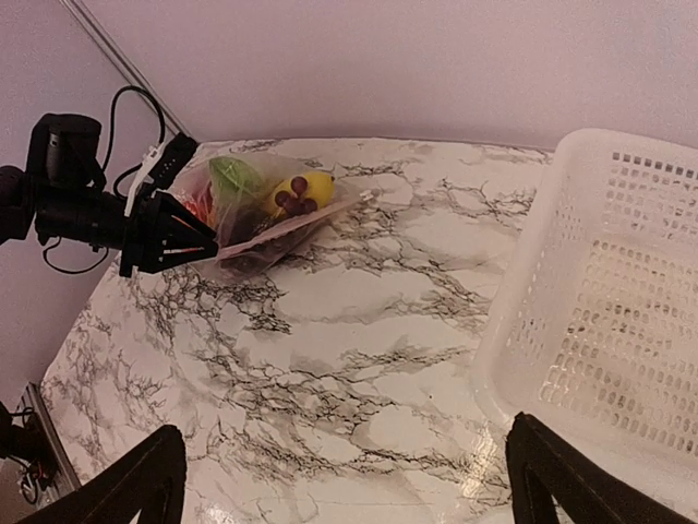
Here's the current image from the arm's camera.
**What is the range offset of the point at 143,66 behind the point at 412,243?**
0.288 m

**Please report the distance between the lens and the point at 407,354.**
0.350 m

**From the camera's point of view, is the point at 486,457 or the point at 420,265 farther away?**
The point at 420,265

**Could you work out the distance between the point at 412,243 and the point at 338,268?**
0.092 m

